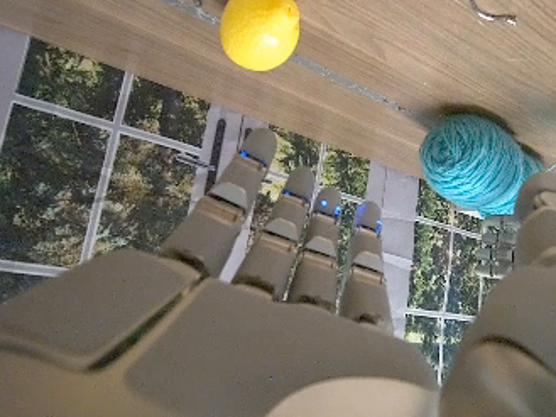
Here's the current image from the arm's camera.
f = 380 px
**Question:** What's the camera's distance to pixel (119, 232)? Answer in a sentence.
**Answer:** I'd estimate 616 mm.

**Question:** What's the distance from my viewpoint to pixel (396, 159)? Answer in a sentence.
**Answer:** It's roughly 732 mm from the lens.

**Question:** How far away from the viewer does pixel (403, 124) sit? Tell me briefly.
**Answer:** Around 537 mm.

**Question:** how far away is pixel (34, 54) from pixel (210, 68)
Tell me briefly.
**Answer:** roughly 242 mm

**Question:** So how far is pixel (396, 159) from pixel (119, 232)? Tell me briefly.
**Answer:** Roughly 494 mm.

